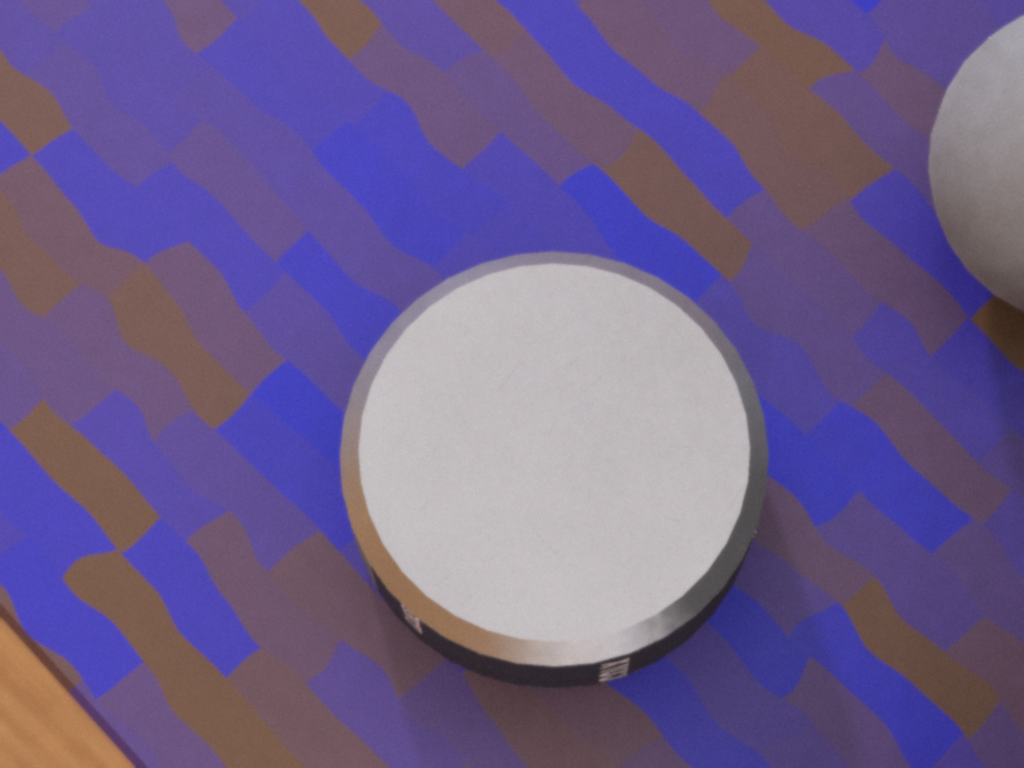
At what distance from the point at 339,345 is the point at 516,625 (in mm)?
85

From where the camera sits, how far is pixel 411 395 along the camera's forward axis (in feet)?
1.590

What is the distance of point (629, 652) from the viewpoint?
1.553ft

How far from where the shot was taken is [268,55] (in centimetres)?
54.4

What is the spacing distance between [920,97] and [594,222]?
7.8 cm

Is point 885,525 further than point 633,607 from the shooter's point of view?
Yes

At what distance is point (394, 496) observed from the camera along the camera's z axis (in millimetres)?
479

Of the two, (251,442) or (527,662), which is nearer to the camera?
(527,662)

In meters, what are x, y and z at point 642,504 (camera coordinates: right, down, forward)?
(0.025, 0.024, 0.478)

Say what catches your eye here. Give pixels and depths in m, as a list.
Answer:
- can (554, 468): 0.480 m

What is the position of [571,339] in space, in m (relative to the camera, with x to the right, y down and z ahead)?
(0.012, -0.009, 0.488)

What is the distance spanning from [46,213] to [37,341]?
29mm

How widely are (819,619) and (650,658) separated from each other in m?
0.039

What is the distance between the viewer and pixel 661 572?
1.555ft

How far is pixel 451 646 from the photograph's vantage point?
1.579 ft

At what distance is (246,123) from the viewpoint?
1.769ft

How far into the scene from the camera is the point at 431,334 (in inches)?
19.22
